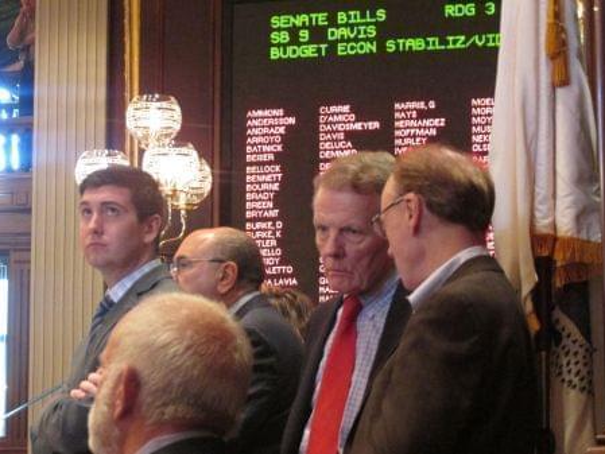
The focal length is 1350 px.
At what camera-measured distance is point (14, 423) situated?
9824 mm

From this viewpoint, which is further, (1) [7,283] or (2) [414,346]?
(1) [7,283]

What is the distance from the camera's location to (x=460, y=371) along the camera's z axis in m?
2.15

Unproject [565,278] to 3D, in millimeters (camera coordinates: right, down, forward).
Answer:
(570, 111, 2935)

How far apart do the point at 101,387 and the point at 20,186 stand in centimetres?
836

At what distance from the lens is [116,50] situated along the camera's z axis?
7.25 meters

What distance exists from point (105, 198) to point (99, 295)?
3791 mm

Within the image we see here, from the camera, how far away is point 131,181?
3.40m

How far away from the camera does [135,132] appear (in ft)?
20.7

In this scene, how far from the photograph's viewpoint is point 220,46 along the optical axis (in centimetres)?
680

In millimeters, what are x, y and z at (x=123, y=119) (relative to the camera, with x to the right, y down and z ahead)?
(-960, -577, 7192)

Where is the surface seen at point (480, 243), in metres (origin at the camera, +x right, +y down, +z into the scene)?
(0.31, 0.03, 2.37)

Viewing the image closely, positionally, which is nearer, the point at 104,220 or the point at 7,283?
the point at 104,220

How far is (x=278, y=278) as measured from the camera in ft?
20.9

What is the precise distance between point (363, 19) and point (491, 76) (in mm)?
701

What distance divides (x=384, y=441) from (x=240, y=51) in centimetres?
468

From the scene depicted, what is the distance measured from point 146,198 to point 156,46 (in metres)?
3.78

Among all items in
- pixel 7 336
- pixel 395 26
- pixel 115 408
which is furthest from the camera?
pixel 7 336

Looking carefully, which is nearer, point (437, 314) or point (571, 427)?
point (437, 314)

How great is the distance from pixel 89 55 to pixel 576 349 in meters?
4.79

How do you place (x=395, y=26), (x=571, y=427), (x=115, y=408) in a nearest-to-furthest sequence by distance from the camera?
(x=115, y=408)
(x=571, y=427)
(x=395, y=26)

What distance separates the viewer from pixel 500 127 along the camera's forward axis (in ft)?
10.1

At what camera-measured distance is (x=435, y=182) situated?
7.69 ft
